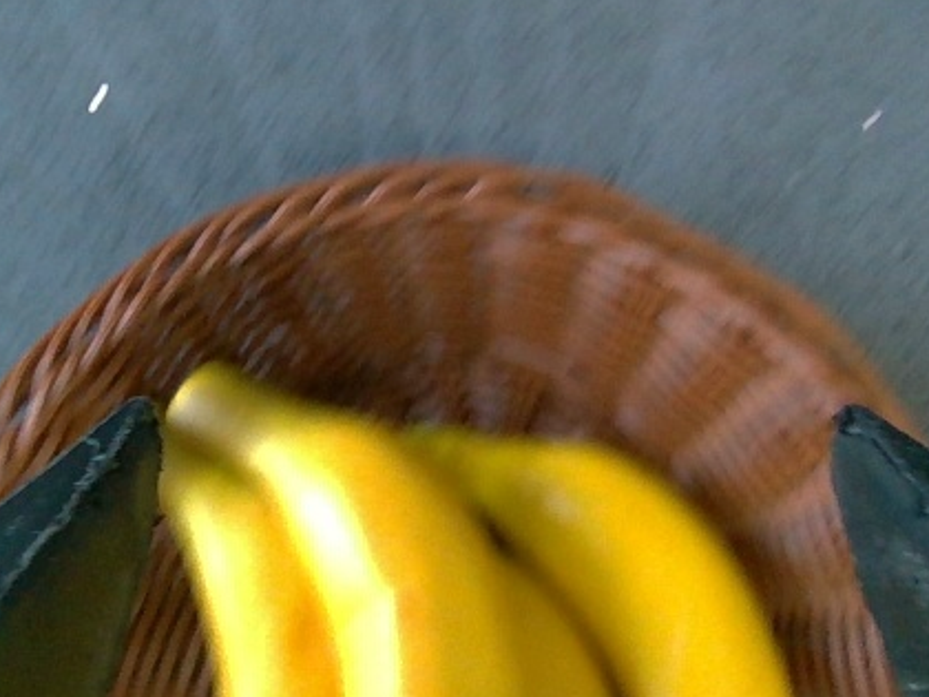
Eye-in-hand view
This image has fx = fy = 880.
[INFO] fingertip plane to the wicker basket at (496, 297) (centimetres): 11.9
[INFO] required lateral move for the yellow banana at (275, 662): left
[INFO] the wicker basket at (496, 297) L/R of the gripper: right
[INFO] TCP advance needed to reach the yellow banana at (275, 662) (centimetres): 2.7
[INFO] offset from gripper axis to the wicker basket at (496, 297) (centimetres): 1.1 right and 6.3 down
